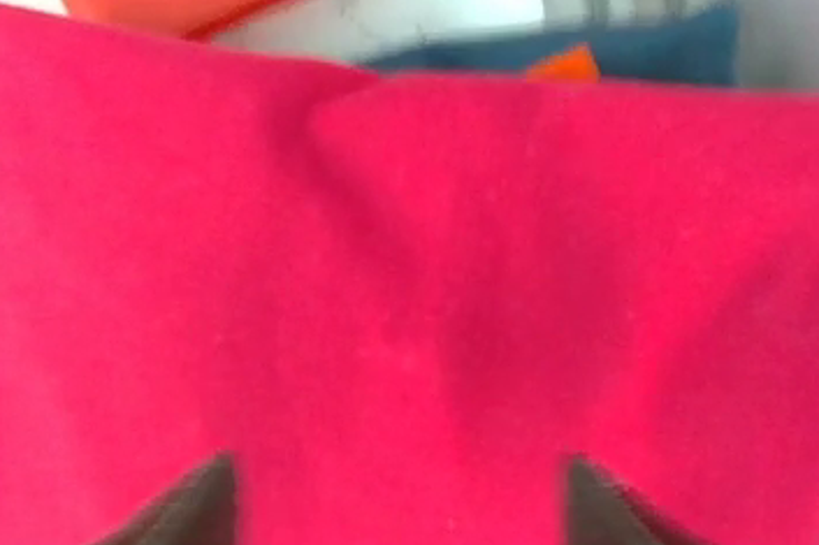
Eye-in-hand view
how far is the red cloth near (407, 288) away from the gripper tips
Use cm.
9.3 centimeters.

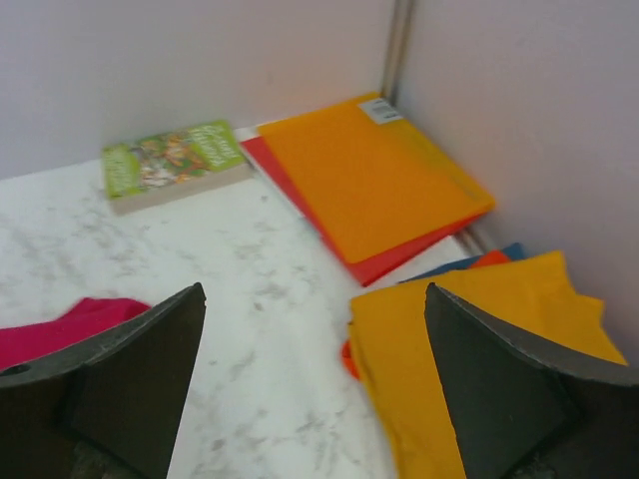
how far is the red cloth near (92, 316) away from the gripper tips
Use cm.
37.4 centimeters.

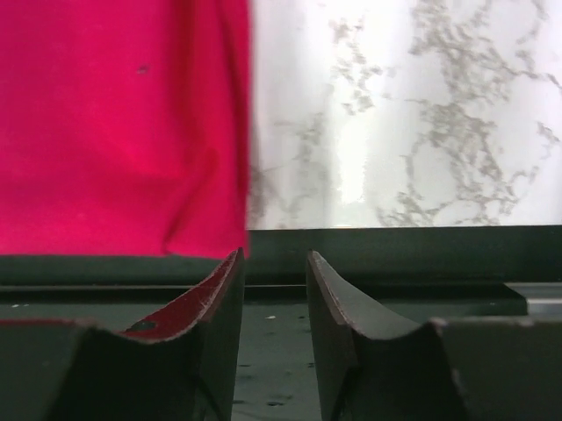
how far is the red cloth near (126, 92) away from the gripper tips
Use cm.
10.1 centimeters.

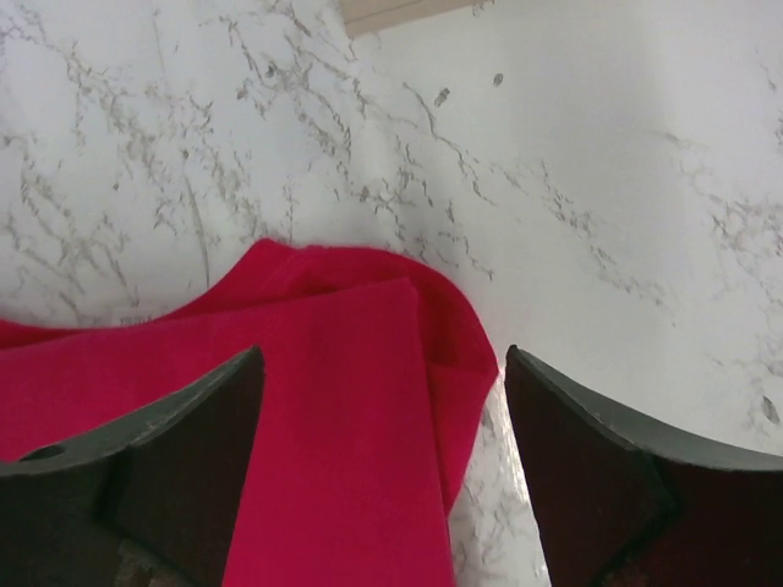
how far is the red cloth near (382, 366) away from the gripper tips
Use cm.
4.1 centimeters.

